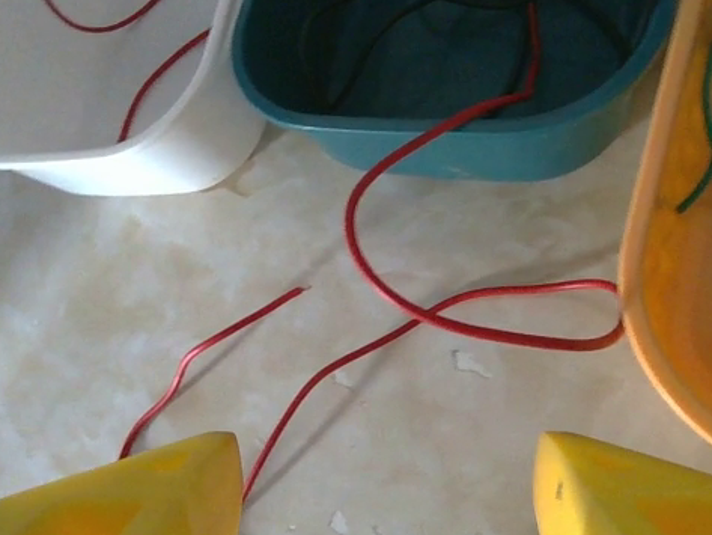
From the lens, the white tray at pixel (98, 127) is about 34.9 centimeters away.
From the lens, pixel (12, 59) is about 32.8 centimeters away.
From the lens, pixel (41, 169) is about 27.1 centimeters away.
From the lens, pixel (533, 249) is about 23.3 centimeters away.
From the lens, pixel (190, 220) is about 30.3 centimeters away.
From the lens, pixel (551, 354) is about 21.9 centimeters away.
